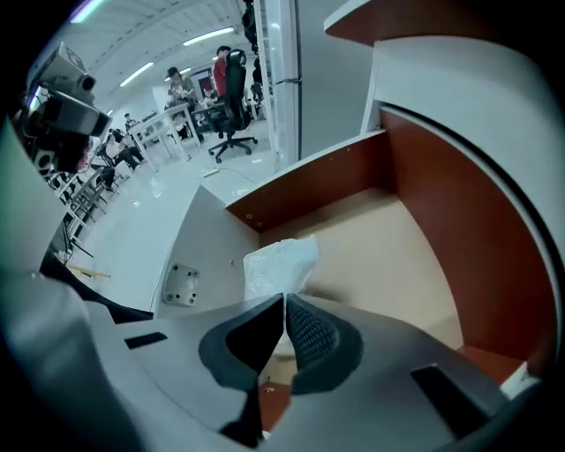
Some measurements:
[request] Report the depth value at the spot at <317, 162>.
[reply] 0.173 metres
[request] Report the depth value at the spot at <208, 252>.
[reply] 0.164 metres
[request] Report the depth value at the spot at <394, 145>.
[reply] 0.132 metres
[request] Report the depth value at the spot at <169, 223>.
[reply] 0.979 metres
[request] Report the depth value at the spot at <161, 215>.
[reply] 1.048 metres
[request] Report the depth value at the spot at <286, 222>.
[reply] 0.274 metres
